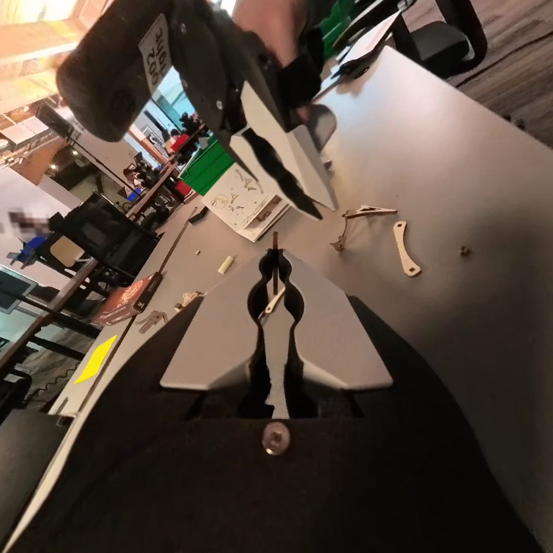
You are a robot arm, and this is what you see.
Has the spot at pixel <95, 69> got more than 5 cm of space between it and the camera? Yes.
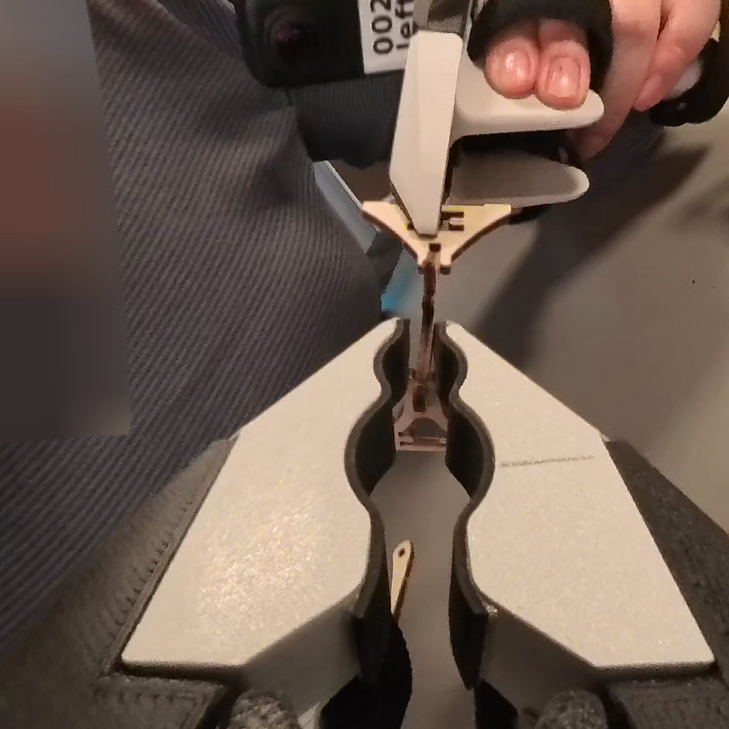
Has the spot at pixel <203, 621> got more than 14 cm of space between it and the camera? No.
